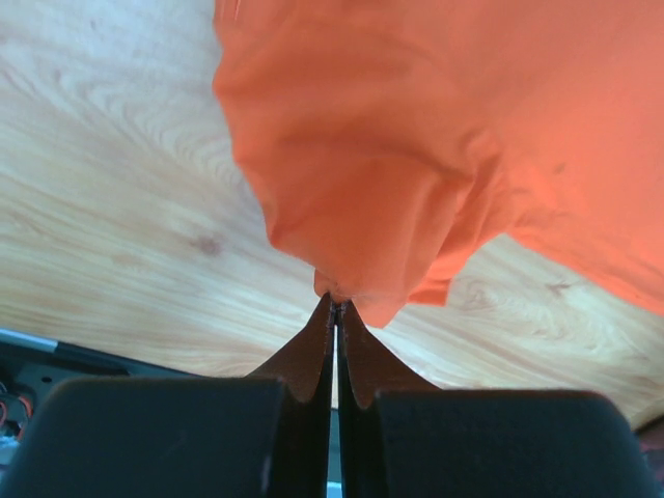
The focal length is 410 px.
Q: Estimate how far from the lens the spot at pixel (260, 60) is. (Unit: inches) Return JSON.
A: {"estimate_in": 7.1}
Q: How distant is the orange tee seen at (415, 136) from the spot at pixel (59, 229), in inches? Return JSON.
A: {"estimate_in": 7.8}
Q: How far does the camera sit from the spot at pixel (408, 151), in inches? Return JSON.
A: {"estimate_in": 8.7}
